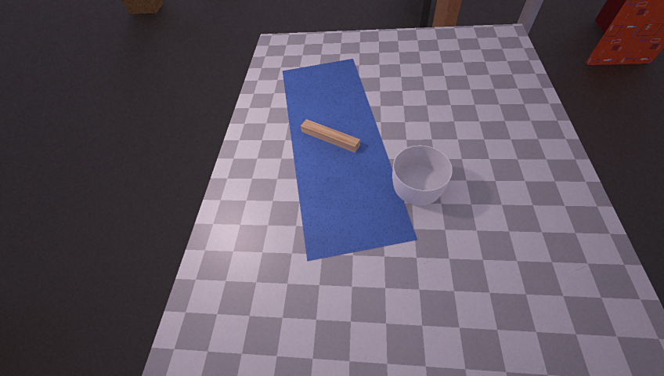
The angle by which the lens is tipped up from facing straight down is 34°.
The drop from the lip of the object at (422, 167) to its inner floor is 56 millimetres.
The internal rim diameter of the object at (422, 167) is 107 millimetres.
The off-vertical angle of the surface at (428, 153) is 2°.
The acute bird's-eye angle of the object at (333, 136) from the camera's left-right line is 31°.
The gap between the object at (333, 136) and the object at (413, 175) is 104 millimetres.
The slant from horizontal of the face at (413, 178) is 0°.
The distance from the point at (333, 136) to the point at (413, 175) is 199 millimetres.
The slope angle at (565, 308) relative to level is 0°.
